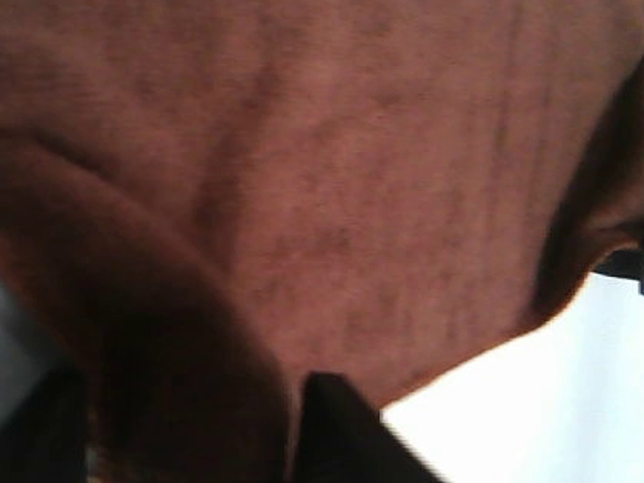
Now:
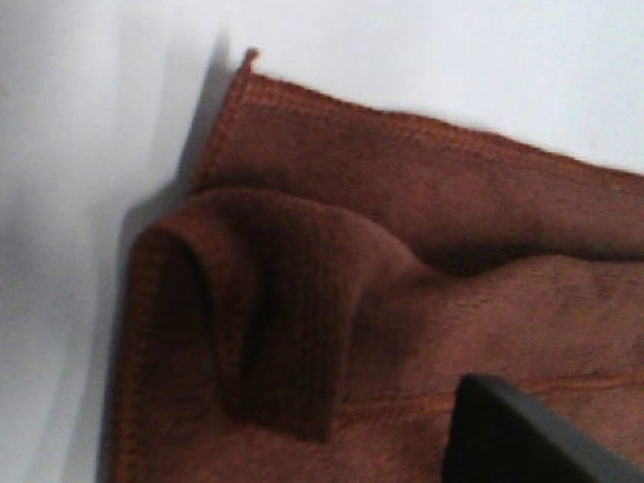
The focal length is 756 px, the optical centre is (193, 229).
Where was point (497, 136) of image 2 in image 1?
out of view
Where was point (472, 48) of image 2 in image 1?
out of view
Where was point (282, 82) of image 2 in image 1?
out of view
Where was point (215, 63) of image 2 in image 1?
out of view
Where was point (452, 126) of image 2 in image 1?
out of view
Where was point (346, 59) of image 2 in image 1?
out of view
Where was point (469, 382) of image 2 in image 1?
on the gripper
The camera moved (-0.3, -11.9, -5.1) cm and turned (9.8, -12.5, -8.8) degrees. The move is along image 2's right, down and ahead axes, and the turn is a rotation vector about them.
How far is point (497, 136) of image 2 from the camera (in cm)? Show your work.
Match in image 1: out of view, so can't triangulate
Depth ≈ 18.3 cm
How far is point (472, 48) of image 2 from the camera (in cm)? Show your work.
Match in image 1: out of view, so can't triangulate
Depth ≈ 17.8 cm
